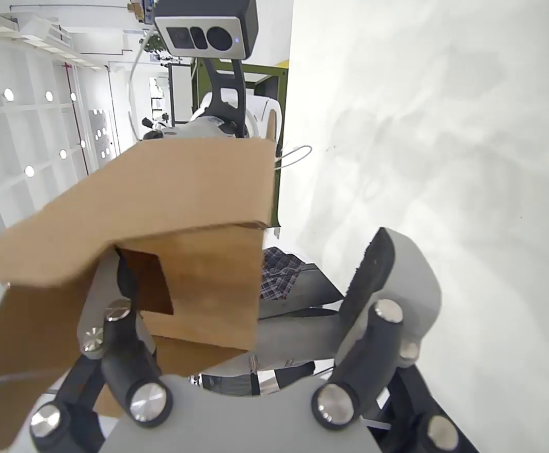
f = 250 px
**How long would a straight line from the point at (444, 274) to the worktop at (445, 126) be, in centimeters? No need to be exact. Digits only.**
16

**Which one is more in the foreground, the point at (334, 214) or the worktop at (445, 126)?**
worktop at (445, 126)

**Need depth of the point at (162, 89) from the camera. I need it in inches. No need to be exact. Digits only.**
182

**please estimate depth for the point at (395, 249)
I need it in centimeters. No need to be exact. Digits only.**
9

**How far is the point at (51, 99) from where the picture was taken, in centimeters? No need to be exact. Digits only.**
478

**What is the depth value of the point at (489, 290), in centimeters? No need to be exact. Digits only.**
25

